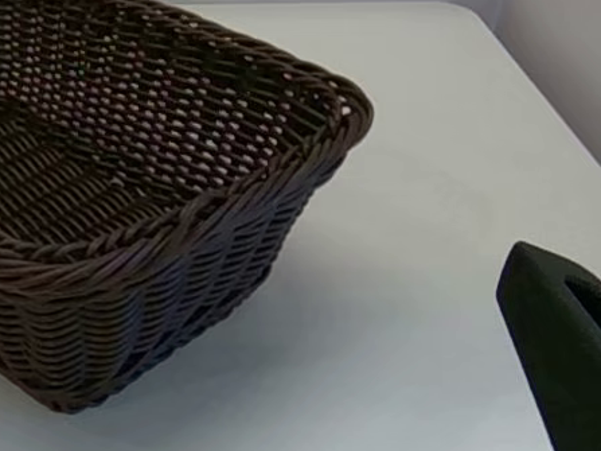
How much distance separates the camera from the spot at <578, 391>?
11.1 cm.

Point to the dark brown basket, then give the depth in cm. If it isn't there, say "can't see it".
<30, 159>, 48.3 cm

